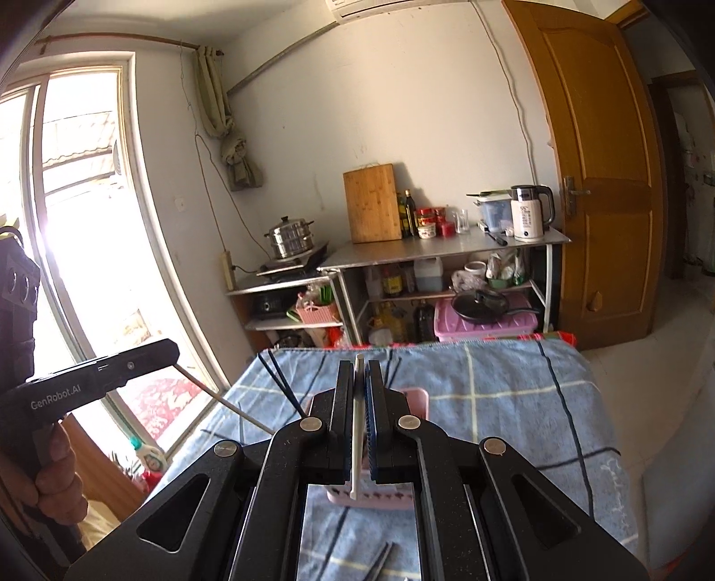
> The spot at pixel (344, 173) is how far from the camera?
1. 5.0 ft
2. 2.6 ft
1
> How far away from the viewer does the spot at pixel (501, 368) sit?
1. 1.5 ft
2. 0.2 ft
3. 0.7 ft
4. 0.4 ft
1
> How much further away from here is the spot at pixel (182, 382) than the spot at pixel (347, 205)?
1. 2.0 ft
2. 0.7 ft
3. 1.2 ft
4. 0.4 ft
3
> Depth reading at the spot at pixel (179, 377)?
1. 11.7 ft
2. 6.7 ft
2
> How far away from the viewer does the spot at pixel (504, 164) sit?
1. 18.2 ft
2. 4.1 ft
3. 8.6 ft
2
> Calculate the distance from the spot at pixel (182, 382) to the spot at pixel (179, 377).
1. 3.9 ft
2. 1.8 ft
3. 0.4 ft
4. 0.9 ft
3
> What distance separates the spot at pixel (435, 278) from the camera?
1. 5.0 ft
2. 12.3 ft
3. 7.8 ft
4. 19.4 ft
1
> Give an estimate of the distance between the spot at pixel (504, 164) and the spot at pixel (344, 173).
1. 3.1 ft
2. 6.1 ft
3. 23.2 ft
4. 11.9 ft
1
